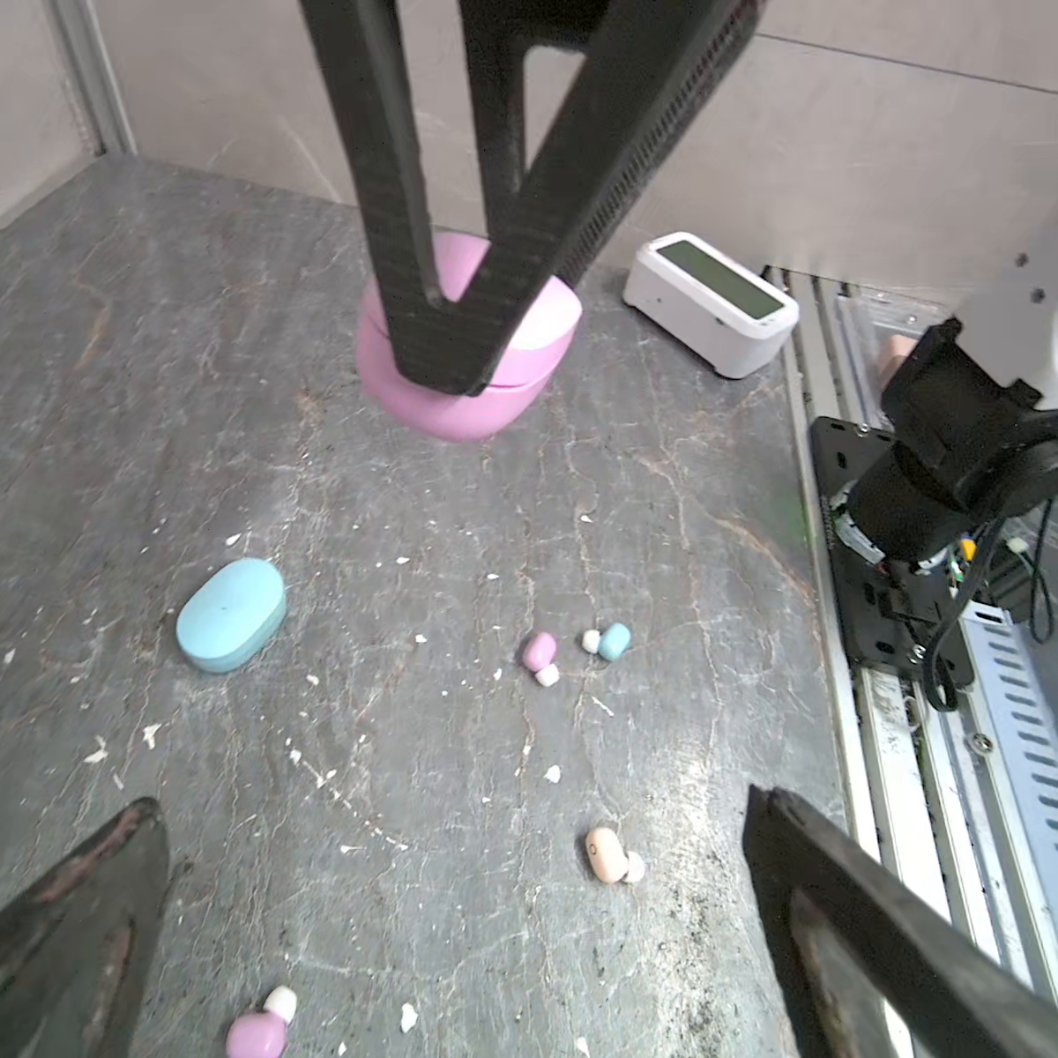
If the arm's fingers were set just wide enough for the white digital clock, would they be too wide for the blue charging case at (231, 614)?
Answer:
yes
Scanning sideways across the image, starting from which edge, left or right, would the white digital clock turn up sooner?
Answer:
right
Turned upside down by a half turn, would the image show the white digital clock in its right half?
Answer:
no
